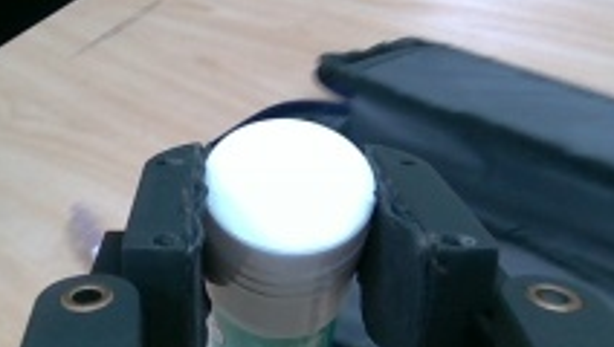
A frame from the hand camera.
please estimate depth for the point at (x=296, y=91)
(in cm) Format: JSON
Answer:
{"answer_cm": 37.8}
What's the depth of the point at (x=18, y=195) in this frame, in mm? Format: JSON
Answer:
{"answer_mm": 338}
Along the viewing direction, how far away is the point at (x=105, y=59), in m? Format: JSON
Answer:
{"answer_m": 0.430}
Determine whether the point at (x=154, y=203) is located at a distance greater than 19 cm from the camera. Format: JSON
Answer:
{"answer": false}
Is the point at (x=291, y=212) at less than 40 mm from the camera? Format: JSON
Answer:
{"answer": false}
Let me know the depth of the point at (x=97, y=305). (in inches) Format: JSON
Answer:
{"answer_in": 2.6}
